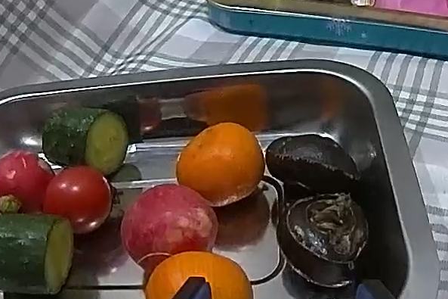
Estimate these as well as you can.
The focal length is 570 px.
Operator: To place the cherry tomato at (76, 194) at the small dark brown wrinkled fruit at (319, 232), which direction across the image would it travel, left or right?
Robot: right
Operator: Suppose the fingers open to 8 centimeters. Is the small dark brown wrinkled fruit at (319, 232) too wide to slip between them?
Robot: no
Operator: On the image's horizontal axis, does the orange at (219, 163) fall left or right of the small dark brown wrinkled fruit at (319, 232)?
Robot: left
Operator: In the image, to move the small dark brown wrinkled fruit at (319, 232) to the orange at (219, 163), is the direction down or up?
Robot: up
